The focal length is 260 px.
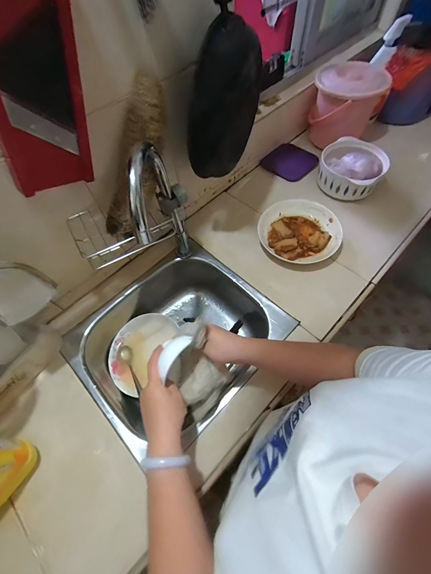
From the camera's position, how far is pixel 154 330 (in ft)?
2.36

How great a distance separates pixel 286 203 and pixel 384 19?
0.95m

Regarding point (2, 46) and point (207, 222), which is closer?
point (2, 46)

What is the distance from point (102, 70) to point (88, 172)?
0.497ft

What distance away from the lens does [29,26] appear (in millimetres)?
280

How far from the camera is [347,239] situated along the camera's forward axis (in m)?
0.69

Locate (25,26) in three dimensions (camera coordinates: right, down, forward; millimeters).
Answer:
(-204, -279, 279)

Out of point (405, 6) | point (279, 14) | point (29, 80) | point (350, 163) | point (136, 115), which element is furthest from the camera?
point (279, 14)

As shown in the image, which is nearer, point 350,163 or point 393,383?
point 393,383

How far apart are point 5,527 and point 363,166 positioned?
3.499ft

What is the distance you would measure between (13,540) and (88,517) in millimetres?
110

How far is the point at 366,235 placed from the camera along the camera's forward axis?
69.5 centimetres

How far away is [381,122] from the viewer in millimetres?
1031

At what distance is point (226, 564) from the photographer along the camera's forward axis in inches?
9.73

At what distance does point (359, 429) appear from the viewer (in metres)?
0.25

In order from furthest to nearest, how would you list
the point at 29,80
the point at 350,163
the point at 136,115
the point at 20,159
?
1. the point at 350,163
2. the point at 136,115
3. the point at 20,159
4. the point at 29,80

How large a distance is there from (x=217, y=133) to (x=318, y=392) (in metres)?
0.53

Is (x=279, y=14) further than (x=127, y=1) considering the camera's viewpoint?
Yes

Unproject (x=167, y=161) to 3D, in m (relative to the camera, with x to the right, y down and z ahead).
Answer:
(-0.110, -0.287, 0.595)

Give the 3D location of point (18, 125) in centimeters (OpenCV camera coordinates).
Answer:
(-25.1, -20.7, 33.2)

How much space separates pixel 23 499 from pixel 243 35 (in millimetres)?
888

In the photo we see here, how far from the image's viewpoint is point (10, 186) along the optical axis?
40.7 cm

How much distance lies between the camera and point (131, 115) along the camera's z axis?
17.54 inches
